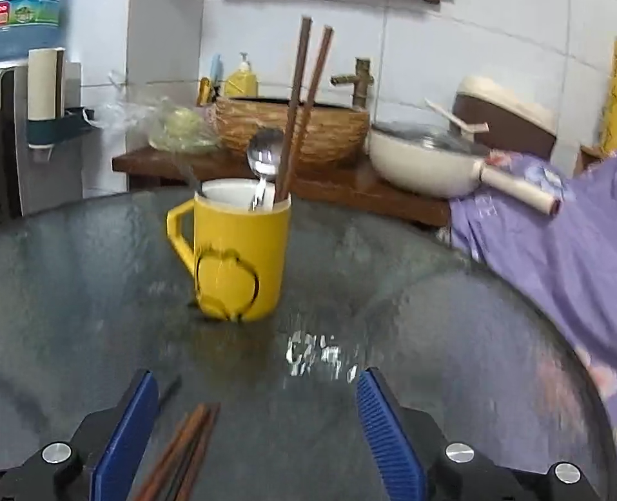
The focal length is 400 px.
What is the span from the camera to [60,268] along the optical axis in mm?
387

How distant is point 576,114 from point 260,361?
1286 mm

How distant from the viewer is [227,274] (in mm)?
333

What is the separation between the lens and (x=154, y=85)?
3.261 feet

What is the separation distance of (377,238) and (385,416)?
19.74 inches

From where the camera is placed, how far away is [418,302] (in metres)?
0.428

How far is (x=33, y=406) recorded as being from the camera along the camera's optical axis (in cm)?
21.4

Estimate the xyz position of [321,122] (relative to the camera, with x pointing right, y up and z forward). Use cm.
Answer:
(3.2, 27.5, 82.5)

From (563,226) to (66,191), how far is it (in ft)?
3.944

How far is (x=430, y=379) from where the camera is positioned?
31.3 cm

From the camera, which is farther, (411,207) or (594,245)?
(411,207)

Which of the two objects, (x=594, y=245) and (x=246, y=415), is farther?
(x=594, y=245)

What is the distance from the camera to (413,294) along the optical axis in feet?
1.453

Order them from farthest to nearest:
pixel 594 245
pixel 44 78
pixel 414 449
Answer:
1. pixel 44 78
2. pixel 594 245
3. pixel 414 449

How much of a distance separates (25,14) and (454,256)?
1058 millimetres

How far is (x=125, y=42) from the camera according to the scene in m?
0.825

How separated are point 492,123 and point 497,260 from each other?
39.2cm

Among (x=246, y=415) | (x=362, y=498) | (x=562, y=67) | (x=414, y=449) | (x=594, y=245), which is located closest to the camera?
(x=414, y=449)

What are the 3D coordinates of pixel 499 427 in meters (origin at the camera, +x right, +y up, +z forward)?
(0.155, -0.135, 0.265)

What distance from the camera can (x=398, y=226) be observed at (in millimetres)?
640

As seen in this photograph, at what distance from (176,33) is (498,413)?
4.003ft

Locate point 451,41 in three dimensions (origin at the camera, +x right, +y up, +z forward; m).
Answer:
(0.455, 0.637, 1.041)

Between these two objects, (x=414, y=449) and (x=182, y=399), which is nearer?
(x=414, y=449)
